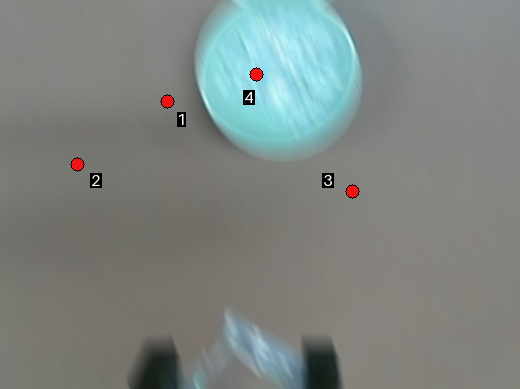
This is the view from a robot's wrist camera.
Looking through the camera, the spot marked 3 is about 631 millimetres away.
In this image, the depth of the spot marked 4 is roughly 584 millimetres.
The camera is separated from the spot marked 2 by 635 millimetres.
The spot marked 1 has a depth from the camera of 616 millimetres.
